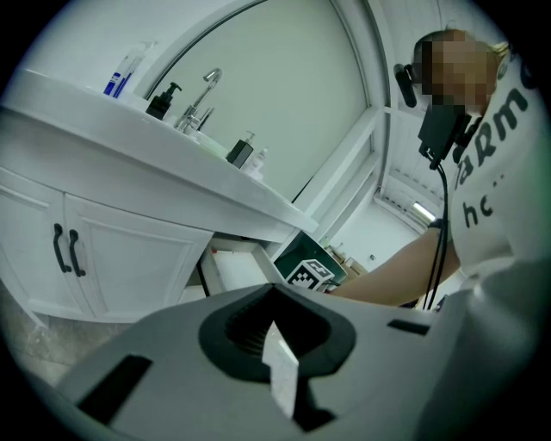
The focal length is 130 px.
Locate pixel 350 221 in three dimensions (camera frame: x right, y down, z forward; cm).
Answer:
(193.5, 2.2, 304.5)

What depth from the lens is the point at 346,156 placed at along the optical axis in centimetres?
128.4

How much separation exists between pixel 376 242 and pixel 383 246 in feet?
0.807

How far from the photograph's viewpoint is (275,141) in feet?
2.996

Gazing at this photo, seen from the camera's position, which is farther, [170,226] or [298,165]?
[298,165]

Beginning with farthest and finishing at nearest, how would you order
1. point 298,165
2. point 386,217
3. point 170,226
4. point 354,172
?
point 386,217
point 354,172
point 298,165
point 170,226

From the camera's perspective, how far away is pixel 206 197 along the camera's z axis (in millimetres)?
207

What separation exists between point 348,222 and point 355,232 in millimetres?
1013

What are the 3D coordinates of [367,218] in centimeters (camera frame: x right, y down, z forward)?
(281.2, -7.9, 348.4)

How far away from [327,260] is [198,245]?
0.808m

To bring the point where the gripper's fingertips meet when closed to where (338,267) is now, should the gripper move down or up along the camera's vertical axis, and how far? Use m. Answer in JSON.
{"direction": "down", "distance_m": 0.265}

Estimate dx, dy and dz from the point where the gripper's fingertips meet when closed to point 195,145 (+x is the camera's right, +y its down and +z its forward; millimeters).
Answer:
(-102, -142, 18)

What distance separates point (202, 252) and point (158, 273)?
11.9cm

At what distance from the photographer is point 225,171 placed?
0.563 feet

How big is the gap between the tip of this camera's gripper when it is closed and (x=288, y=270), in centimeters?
106.1

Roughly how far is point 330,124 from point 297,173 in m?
0.627

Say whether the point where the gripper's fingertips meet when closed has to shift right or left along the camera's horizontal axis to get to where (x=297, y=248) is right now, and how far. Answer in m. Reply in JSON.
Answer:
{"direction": "right", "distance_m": 0.179}

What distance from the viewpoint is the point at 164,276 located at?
24.3 cm

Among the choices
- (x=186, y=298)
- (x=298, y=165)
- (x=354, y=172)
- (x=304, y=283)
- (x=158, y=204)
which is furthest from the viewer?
(x=354, y=172)

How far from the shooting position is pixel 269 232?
39.8 cm

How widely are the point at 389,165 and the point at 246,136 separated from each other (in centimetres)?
286.4

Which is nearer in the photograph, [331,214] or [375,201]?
[331,214]

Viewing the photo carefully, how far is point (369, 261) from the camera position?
10.731 feet

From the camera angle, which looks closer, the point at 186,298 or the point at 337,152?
the point at 186,298

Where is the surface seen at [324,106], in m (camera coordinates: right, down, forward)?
(0.444, -1.040, 0.909)

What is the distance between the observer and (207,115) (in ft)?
1.222

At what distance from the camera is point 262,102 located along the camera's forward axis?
2.178 ft
